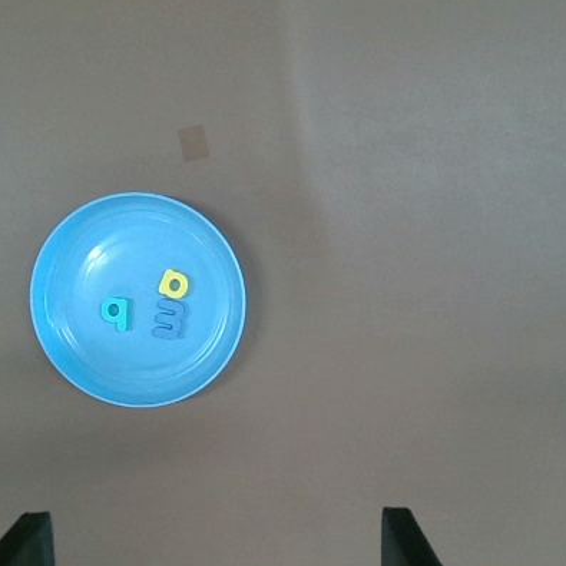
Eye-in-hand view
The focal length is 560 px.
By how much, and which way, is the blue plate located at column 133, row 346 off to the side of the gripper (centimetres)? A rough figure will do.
left by 11 centimetres
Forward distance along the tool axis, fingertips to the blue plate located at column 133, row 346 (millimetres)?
369 millimetres
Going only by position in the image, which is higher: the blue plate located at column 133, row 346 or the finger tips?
the blue plate located at column 133, row 346
